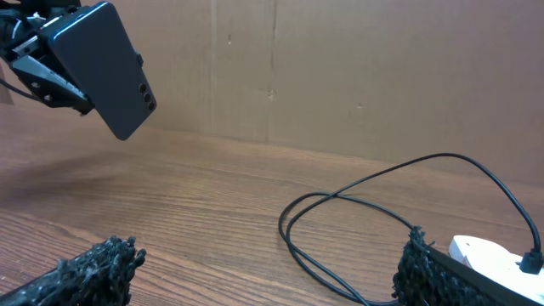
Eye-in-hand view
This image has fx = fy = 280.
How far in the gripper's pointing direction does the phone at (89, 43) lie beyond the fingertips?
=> 0.217 metres
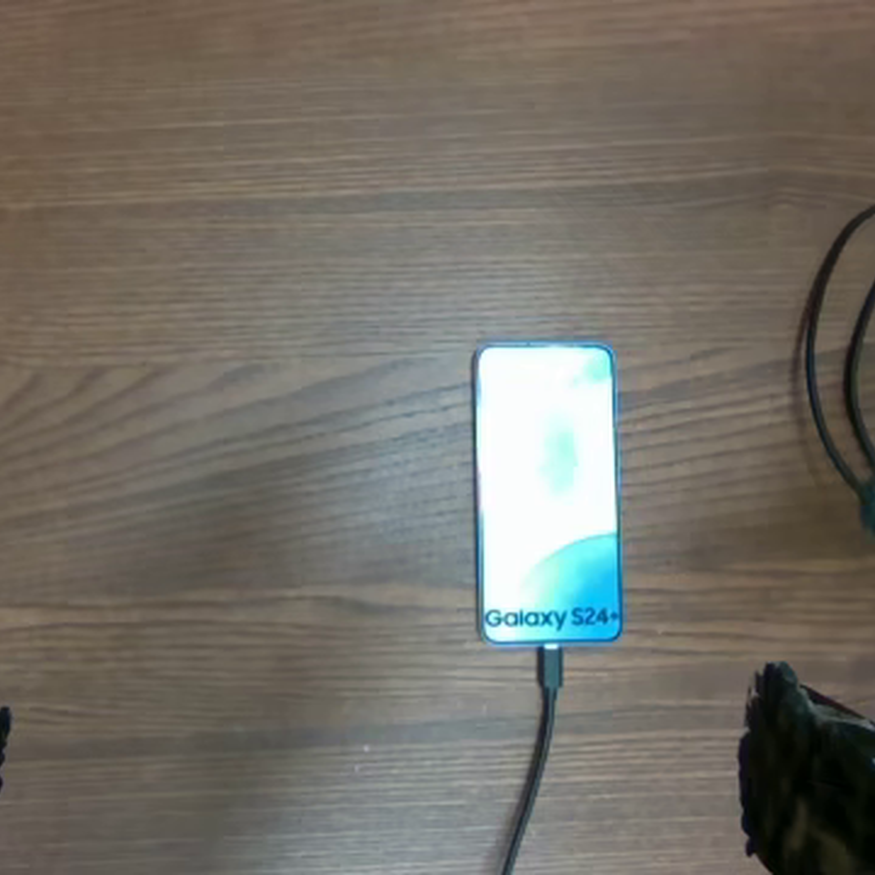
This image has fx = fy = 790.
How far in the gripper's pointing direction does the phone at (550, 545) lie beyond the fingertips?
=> 0.275 metres
